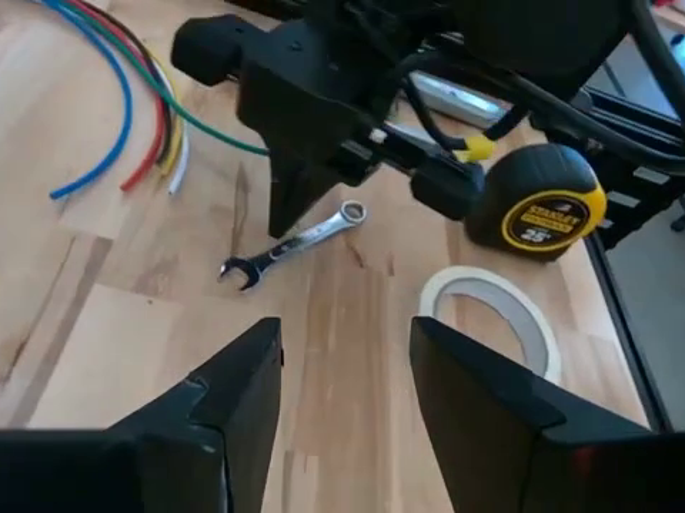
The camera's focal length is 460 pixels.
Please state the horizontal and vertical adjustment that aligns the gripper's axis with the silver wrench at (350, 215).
right by 0.020 meters / down by 0.028 meters
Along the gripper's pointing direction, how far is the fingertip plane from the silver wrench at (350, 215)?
0.231 meters
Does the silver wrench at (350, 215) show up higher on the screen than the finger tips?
yes
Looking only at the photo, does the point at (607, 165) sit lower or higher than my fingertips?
higher
